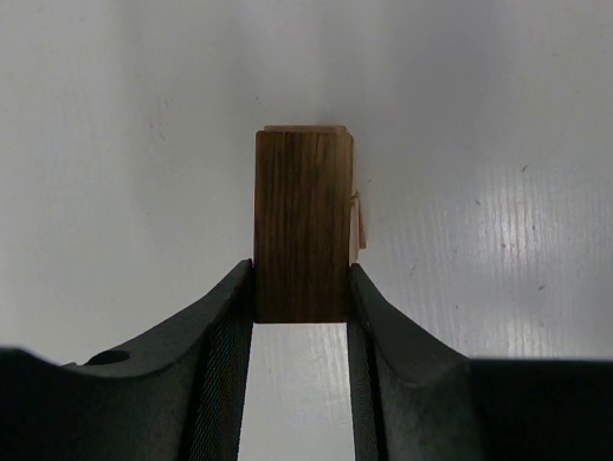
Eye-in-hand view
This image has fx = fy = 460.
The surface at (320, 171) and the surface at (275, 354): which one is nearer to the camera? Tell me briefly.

The surface at (320, 171) is closer.

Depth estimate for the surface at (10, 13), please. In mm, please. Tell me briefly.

I'd say 297 millimeters.

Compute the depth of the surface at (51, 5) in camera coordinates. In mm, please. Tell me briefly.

Maybe 292 millimeters.

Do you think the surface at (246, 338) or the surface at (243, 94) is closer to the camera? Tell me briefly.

Pretty sure it's the surface at (246, 338).

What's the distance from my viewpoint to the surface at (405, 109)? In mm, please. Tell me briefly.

About 269 millimeters.

